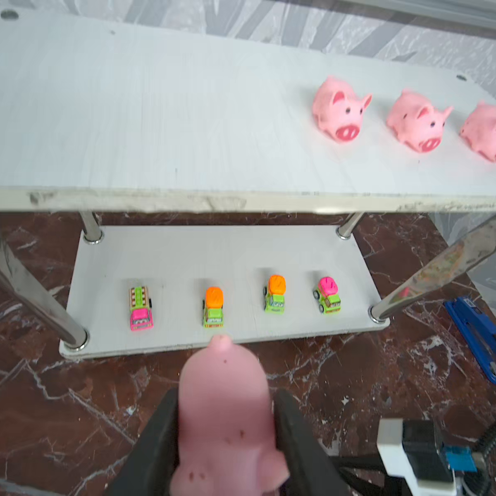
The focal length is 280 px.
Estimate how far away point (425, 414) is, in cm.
45.8
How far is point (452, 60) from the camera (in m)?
0.495
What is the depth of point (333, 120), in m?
0.201
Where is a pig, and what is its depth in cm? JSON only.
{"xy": [231, 462], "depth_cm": 7.4}
